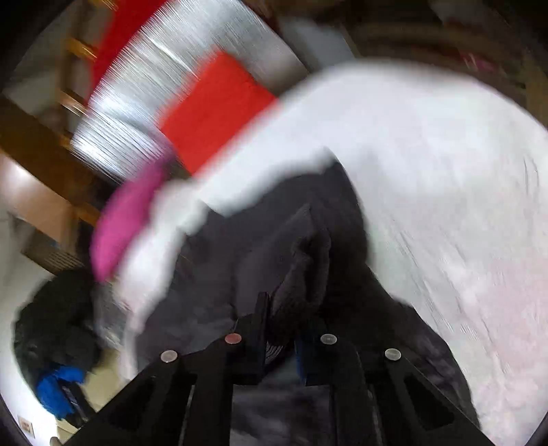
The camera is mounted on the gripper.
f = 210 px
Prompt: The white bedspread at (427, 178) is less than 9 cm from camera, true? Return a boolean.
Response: false

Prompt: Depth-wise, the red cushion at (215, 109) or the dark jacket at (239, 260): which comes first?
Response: the dark jacket

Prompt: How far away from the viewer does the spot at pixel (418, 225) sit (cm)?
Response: 13.5 cm

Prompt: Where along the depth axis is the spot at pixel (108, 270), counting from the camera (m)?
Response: 0.552 m

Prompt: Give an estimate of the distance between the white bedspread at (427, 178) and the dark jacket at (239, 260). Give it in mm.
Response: 208 mm

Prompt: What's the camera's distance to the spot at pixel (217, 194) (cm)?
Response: 38.4 cm

